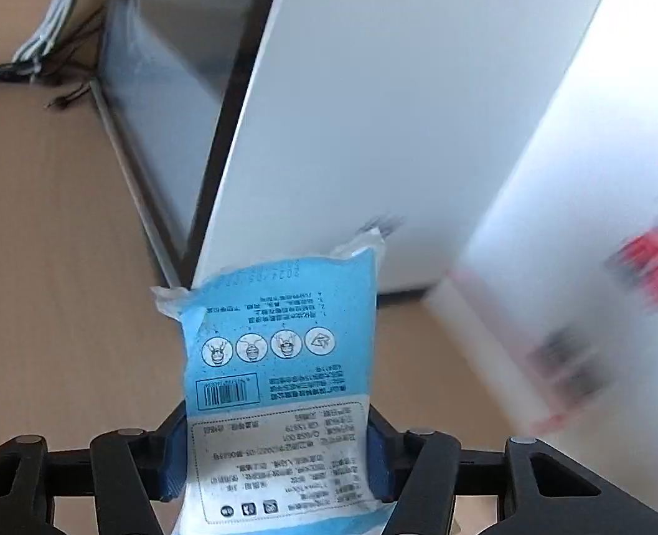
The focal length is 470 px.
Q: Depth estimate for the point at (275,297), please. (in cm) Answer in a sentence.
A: The point at (275,297) lies at roughly 12.9 cm from the camera.
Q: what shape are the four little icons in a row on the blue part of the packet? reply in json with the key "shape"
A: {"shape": "circle"}
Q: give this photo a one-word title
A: packet
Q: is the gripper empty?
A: no, it's holding a packet
